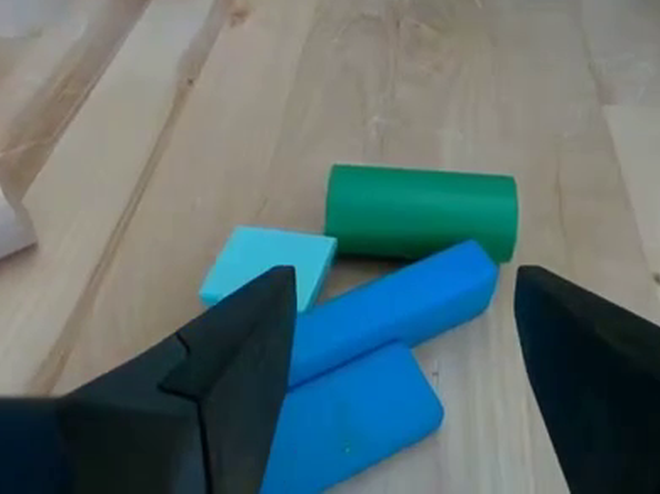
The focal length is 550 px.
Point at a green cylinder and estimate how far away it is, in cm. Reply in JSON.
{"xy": [422, 211], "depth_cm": 17.4}
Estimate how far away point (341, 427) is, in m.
0.140
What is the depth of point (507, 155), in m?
0.223
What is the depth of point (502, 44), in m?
0.276
